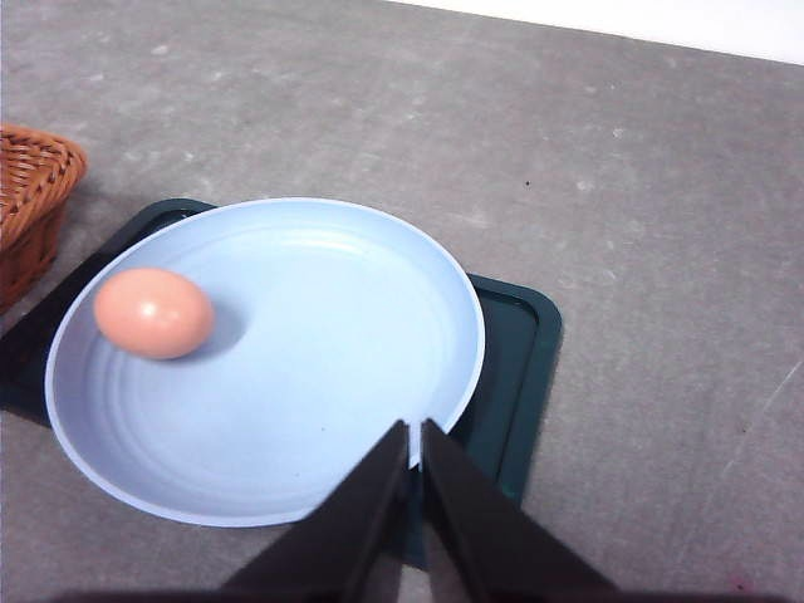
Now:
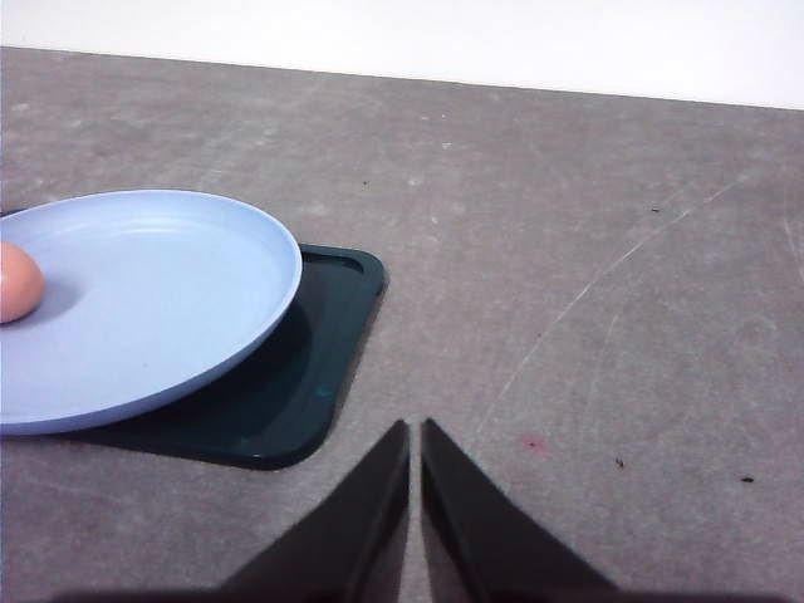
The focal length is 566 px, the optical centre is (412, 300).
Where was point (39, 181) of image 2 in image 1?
[189, 155]
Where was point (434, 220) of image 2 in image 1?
[609, 245]
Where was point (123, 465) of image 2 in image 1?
hidden
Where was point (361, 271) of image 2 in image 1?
[535, 320]
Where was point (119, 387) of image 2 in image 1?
[300, 454]
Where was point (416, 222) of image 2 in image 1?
[589, 248]
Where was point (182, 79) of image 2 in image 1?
[320, 19]
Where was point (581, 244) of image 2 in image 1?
[786, 298]
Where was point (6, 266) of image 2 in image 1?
[187, 307]
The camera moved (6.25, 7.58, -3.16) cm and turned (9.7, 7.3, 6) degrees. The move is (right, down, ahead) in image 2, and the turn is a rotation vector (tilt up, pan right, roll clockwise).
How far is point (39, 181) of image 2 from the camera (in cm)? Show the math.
In image 1: (189, 155)
Lens distortion: small
Without the rotation = (189, 155) rotated by (-9.7, -7.3, -6) degrees = (98, 276)
Shift in y = 276 - 181 = 95 px
Pixels from centre = 276 - 300 = -24 px
Depth = (focal length · move down - pixels from centre · move ahead) / shift = (566 · 7.58 - (-24) · (-3.16)) / 95 = (4290.28 - 75.84) / 95 = 4214.44 / 95 = 44.4 cm
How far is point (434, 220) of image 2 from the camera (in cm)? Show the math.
In image 1: (609, 245)
Lens distortion: small
Without the rotation = (609, 245) rotated by (-9.7, -7.3, -6) degrees = (529, 325)
Shift in y = 325 - 220 = 105 px
Pixels from centre = 325 - 300 = 25 px
Depth = (focal length · move down - pixels from centre · move ahead) / shift = (566 · 7.58 - 25 · (-3.16)) / 105 = (4290.28 - (-79)) / 105 = 4369.28 / 105 = 41.6 cm
